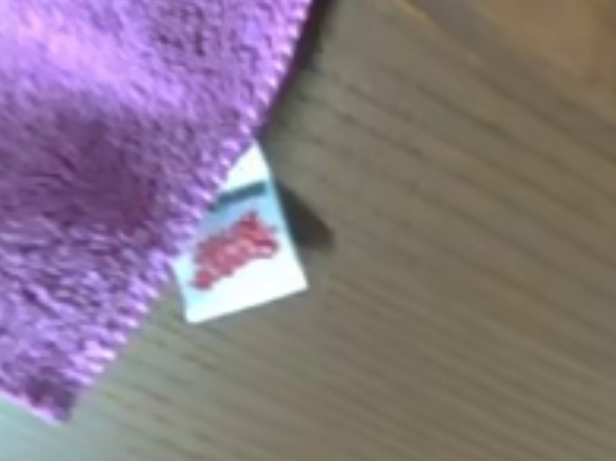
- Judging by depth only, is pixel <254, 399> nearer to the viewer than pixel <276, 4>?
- No
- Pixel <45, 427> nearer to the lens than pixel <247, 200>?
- No
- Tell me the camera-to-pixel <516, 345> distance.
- Close to 185 mm.
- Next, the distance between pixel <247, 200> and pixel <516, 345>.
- Approximately 56 mm.
